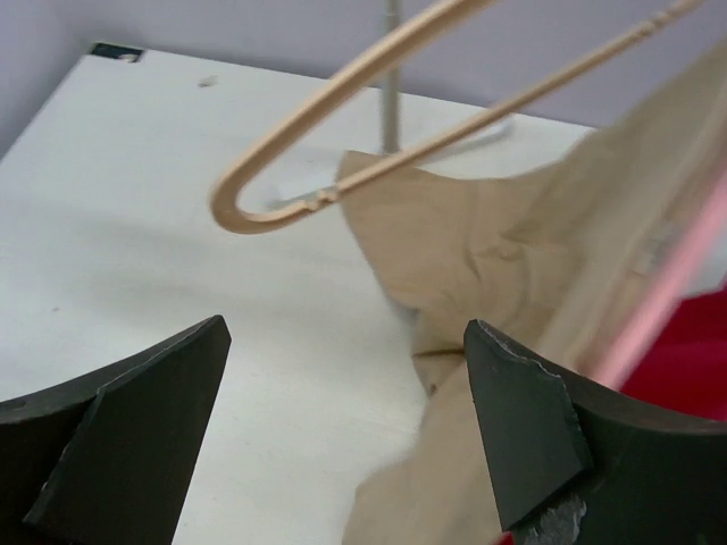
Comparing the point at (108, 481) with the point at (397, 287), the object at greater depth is the point at (397, 287).
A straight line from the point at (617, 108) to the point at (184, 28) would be 28.5 inches long.
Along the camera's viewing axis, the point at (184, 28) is 30.8 inches out.
